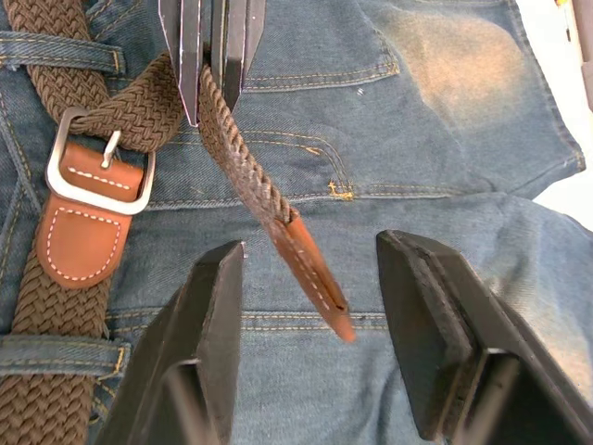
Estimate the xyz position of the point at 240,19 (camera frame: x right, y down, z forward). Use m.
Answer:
(-0.020, -0.073, 0.132)

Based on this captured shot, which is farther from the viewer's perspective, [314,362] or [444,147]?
[444,147]

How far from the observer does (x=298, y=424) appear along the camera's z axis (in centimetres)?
19.0

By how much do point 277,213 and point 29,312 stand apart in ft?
0.348

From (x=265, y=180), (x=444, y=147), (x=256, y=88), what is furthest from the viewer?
(x=444, y=147)

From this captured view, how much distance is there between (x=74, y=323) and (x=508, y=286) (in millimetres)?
275

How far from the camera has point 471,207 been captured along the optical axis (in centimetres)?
25.8

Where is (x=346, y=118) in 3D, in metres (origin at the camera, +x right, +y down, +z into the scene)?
(0.035, -0.069, 0.249)

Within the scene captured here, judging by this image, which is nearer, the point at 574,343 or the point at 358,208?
the point at 358,208

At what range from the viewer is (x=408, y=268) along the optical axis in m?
0.078

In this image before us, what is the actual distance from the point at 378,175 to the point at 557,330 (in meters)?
0.198

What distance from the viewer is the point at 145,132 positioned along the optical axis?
166 millimetres

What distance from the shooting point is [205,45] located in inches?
5.33

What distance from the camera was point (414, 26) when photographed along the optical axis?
0.306m

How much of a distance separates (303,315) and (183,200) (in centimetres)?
9.0

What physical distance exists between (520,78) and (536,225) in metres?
0.170

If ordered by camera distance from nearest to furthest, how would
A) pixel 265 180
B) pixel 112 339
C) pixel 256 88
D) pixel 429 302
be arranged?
pixel 429 302
pixel 265 180
pixel 112 339
pixel 256 88

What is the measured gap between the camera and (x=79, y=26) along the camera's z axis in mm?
172

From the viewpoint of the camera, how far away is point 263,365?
189 millimetres

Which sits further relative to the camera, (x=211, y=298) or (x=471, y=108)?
(x=471, y=108)

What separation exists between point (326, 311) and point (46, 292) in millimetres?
111

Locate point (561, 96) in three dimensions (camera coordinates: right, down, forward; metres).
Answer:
(0.295, -0.135, 0.399)

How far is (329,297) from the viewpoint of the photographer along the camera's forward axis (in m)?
0.103
